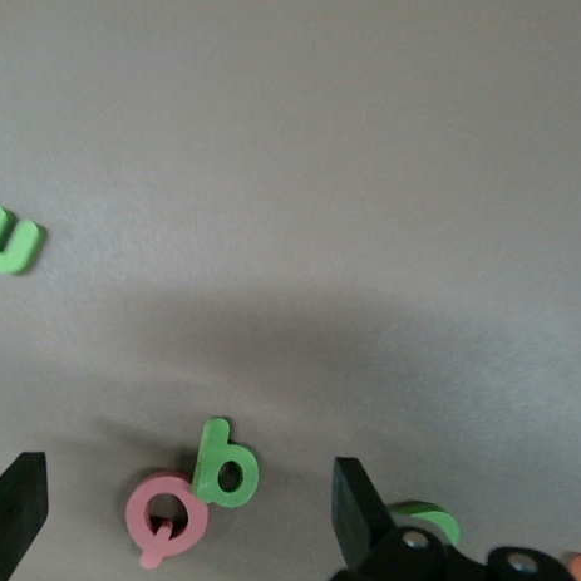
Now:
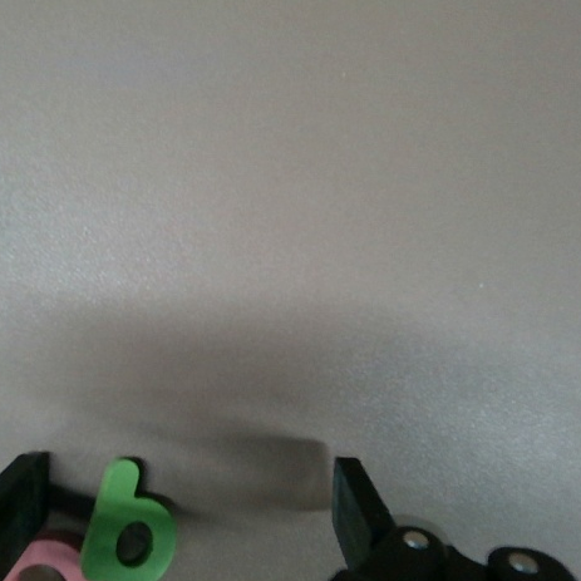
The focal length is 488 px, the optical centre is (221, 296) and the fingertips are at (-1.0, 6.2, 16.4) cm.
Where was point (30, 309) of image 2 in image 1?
[140, 314]
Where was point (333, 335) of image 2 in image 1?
[364, 318]
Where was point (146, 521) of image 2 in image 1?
[236, 460]
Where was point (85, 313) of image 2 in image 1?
[179, 313]
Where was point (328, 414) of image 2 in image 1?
[365, 378]
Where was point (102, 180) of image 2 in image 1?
[185, 213]
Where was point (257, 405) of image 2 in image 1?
[311, 374]
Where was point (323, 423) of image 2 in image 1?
[361, 385]
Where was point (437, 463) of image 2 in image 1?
[451, 411]
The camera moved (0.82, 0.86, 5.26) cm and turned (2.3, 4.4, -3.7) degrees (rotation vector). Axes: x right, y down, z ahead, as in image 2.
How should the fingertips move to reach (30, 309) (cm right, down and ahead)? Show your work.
Match in image 1: (140, 314)
Lens distortion: small
Without the rotation = (140, 314) rotated by (-2.3, -4.4, 3.7) degrees = (99, 328)
Shift in x = 99 − 30 = 69 px
Pixels from centre = 99 − 221 = -122 px
Depth = (focal length × move right − pixels from centre × move ahead) / shift = (488 × 0.82 − (-122) × 5.26) / 69 = (400.16 − (-641.72)) / 69 = 1041.88 / 69 = 15.1 cm
Right of the camera = (x − centre x) × depth / focal length = (30 − 221) × 15.1 / 488 = -5.9 cm
Down from the camera = (y − centre y) × depth / focal length = (309 − 296) × 15.1 / 488 = 0.4 cm
Offset = (right, down, depth) − fingertips = (-5.9, 0.4, 15.1) − (-1.0, 6.2, 16.4) = (-4.9, -5.8, -1.3) cm
Between the fingers? no
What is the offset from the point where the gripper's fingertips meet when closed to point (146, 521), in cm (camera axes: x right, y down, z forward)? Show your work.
Match in image 1: (236, 460)
Lens distortion: small
Without the rotation = (236, 460) rotated by (-2.3, -4.4, 3.7) degrees = (187, 482)
Shift in x = 187 − 146 = 41 px
Pixels from centre = 187 − 221 = -34 px
Depth = (focal length × move right − pixels from centre × move ahead) / shift = (488 × 0.82 − (-34) × 5.26) / 41 = (400.16 − (-178.84)) / 41 = 579 / 41 = 14.1 cm
Right of the camera = (x − centre x) × depth / focal length = (146 − 221) × 14.1 / 488 = -2.2 cm
Down from the camera = (y − centre y) × depth / focal length = (521 − 296) × 14.1 / 488 = 6.5 cm
Offset = (right, down, depth) − fingertips = (-2.2, 6.5, 14.1) − (-1.0, 6.2, 16.4) = (-1.2, 0.3, -2.3) cm
Between the fingers? yes
